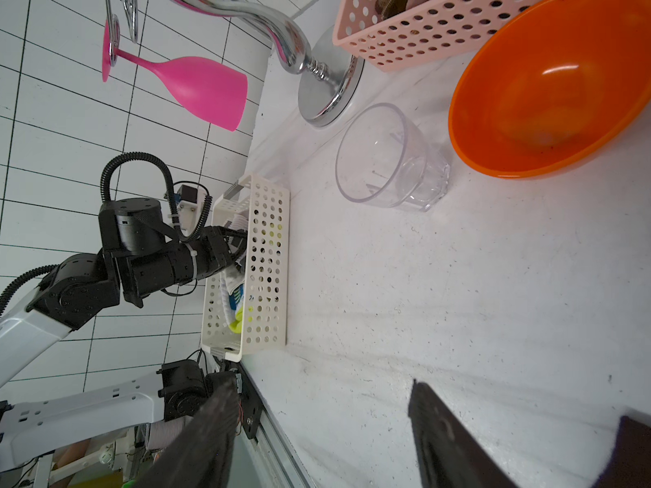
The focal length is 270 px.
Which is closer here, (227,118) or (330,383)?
(330,383)

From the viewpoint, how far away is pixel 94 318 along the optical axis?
65.5cm

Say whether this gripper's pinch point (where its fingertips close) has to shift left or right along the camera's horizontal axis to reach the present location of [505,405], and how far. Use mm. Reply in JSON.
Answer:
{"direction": "right", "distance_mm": 142}

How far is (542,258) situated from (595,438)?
0.111m

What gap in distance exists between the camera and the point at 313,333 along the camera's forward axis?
1.343ft

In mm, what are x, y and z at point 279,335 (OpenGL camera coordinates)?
(-77, -142, -453)

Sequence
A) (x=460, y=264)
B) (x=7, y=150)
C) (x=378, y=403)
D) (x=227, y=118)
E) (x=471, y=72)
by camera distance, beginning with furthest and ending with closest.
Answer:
(x=7, y=150)
(x=227, y=118)
(x=378, y=403)
(x=460, y=264)
(x=471, y=72)

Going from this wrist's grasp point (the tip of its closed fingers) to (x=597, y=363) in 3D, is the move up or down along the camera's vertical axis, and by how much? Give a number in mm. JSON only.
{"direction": "down", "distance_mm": 22}

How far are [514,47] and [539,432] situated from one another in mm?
261

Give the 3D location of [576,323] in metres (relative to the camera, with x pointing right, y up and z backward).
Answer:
(0.174, -0.051, -0.191)

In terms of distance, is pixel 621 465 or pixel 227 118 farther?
pixel 227 118

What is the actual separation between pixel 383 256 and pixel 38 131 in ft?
2.319

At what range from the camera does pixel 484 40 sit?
24.9 centimetres

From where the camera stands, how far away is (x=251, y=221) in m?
0.449

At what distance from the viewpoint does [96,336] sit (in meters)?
0.663

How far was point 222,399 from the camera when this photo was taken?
8.2 cm

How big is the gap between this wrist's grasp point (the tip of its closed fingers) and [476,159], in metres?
0.197

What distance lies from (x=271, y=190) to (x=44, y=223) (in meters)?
0.504

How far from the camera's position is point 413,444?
0.267 m

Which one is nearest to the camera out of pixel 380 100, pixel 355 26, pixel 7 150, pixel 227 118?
pixel 355 26

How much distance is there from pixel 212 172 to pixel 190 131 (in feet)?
0.345

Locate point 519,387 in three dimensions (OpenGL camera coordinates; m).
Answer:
(0.148, -0.102, -0.210)

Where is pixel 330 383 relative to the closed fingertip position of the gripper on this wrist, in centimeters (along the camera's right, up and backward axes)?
(0.7, -12.5, -27.3)

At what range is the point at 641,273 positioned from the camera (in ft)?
0.565

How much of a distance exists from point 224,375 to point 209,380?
1.12 inches

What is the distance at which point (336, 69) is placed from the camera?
42.5 centimetres

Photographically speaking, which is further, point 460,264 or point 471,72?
point 460,264
